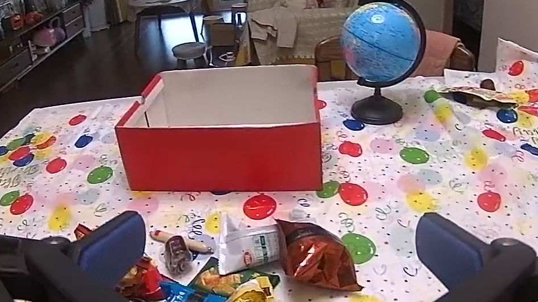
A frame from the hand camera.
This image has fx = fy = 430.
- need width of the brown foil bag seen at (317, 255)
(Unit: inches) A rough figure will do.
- 3 in, roughly.
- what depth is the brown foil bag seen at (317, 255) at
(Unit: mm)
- 382 mm.
